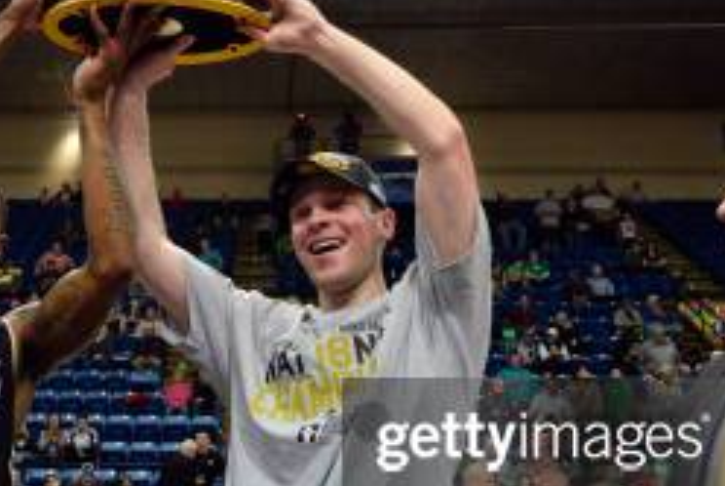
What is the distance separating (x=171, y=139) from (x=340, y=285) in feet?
58.0

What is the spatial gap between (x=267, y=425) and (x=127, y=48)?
861mm

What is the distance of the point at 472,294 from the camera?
209 centimetres

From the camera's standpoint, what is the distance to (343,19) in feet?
51.0

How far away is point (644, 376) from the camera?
13.1 meters

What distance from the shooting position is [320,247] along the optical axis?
2230 mm

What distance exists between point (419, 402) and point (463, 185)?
41 centimetres

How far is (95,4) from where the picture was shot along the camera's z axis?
7.29ft

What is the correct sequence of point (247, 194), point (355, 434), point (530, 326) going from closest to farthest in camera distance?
point (355, 434) < point (530, 326) < point (247, 194)

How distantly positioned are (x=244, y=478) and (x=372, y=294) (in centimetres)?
46

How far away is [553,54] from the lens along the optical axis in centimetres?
1772

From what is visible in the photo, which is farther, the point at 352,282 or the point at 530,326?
the point at 530,326

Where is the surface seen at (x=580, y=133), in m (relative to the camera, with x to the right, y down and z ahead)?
(3.71, -1.89, 20.40)

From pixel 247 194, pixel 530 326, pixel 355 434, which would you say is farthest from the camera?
pixel 247 194

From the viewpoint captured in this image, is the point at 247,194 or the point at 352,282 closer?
the point at 352,282

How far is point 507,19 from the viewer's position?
52.7 feet

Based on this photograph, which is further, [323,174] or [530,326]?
[530,326]

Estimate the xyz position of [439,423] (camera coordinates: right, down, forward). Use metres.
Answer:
(0.14, 0.33, 2.09)

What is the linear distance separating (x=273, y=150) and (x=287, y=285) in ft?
13.4

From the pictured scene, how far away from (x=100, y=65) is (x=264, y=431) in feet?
2.85

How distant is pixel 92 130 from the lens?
2.37m

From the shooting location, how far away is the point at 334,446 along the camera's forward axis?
204 centimetres

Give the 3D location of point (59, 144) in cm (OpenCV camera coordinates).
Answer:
(-537, -176, 1929)
